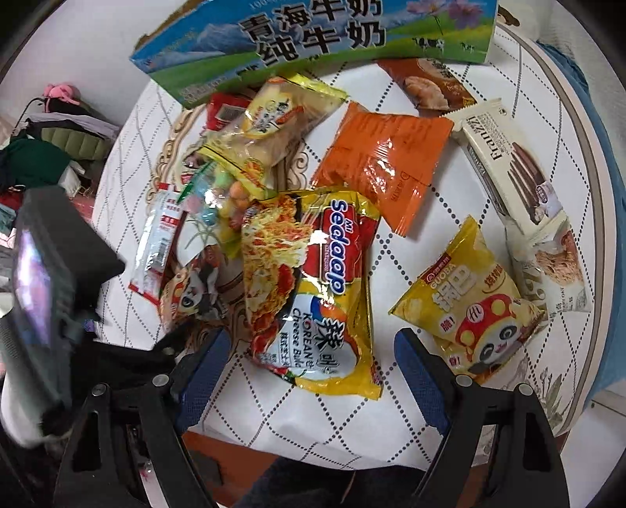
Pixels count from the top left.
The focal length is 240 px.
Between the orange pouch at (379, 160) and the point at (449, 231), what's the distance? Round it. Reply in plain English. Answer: The 3D distance between the orange pouch at (379, 160) and the point at (449, 231) comes to 7 cm.
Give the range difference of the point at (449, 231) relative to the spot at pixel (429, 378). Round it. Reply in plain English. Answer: The depth of the point at (449, 231) exceeds that of the spot at pixel (429, 378) by 7 cm.
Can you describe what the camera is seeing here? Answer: A round table with a white patterned cover holds an assortment of packaged snacks, with a blue and green carton at the far side. Two dark gripper fingers with blue pads reach in from the bottom of the view. A pile of clothes or fabric and a dark device with a screen are on the left.
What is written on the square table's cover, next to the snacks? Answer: The table is round, not square; its cover has a dotted diamond pattern.
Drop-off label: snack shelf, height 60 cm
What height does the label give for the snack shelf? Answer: 60 cm
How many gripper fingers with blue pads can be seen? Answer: There are two gripper fingers with blue pads.
